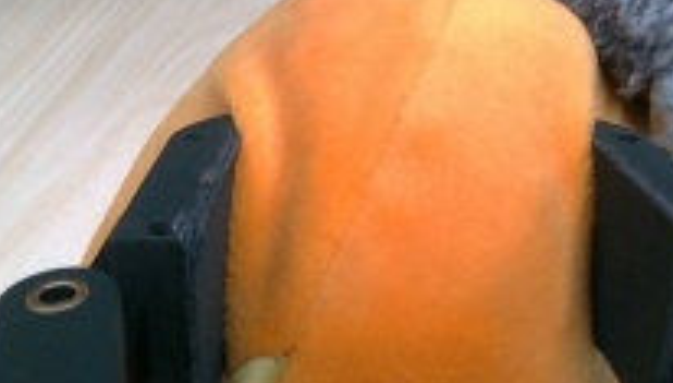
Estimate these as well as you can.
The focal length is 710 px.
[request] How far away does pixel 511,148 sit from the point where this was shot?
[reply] 83 mm
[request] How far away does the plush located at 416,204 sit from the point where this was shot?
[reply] 80 mm
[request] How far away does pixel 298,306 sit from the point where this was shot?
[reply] 79 mm
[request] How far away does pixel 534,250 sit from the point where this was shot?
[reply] 82 mm
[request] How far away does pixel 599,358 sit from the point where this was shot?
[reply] 88 mm
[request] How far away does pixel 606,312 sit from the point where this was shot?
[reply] 86 mm
